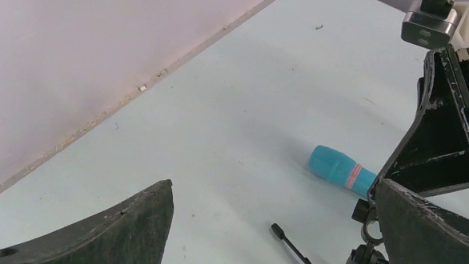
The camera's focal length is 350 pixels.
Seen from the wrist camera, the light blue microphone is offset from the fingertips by 0.078 m to the right.
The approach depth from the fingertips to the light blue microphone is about 0.201 m.
